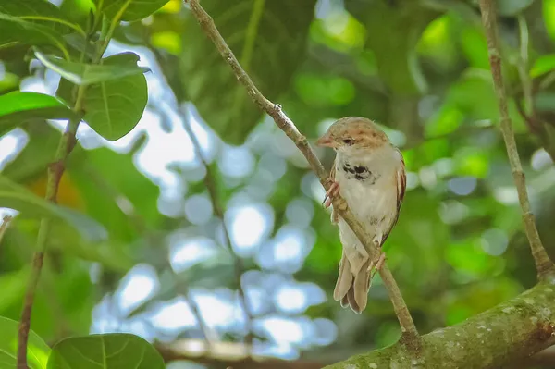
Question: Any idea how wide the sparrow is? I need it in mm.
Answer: 63

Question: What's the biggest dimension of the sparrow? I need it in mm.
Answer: 157

